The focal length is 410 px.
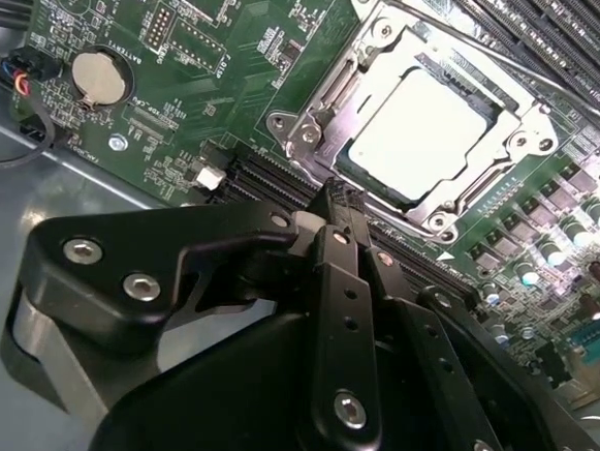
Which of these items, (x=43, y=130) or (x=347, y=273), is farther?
(x=43, y=130)

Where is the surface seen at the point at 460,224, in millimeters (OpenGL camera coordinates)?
(74, 0, -187)

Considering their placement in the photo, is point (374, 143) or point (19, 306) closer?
point (19, 306)

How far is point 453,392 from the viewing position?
0.075m

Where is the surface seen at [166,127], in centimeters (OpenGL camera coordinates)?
(-5.5, 4.0, -17.1)

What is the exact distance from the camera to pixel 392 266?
0.124 metres

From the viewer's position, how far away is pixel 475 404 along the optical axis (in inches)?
2.94

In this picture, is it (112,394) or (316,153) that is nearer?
(112,394)

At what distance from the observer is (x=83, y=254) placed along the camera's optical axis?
0.071 metres

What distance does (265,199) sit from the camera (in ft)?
0.597

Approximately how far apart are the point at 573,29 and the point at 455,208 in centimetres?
7.7

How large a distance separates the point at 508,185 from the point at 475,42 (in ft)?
0.208

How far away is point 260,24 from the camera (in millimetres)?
148

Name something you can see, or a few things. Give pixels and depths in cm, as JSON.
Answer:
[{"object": "cpu cover", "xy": [326, 99], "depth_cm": 15.5}]

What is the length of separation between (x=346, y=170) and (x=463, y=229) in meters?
0.063

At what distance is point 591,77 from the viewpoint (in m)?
0.147

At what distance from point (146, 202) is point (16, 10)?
3.43 inches

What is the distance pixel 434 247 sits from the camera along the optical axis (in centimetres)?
19.5
